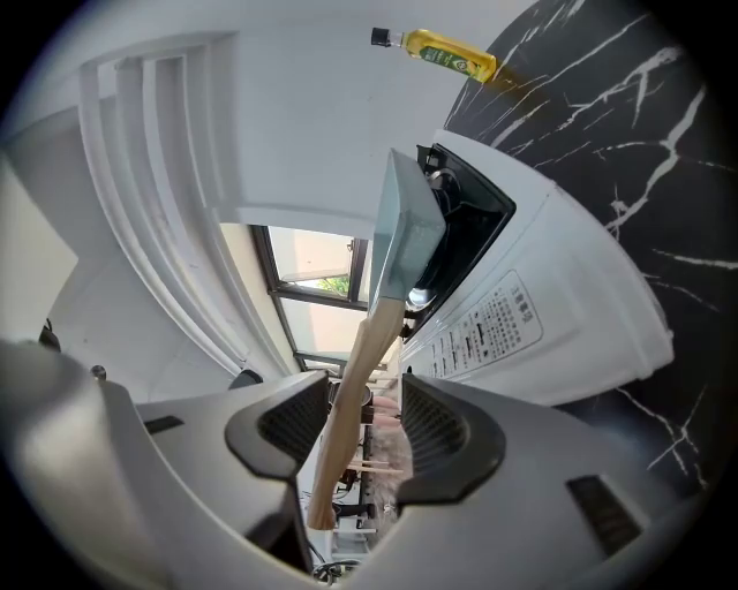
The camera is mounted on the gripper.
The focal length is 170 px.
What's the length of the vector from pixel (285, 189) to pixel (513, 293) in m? ~1.04 m.
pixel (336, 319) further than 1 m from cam Yes.
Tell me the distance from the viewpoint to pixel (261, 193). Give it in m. ~0.80 m.
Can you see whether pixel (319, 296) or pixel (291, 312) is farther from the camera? Pixel (291, 312).
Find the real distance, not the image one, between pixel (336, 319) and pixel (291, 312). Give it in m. ~0.61 m.
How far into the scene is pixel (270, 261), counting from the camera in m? ~1.51 m.
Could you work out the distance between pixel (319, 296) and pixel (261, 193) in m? ~1.17 m.
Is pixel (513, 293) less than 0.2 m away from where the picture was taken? Yes.
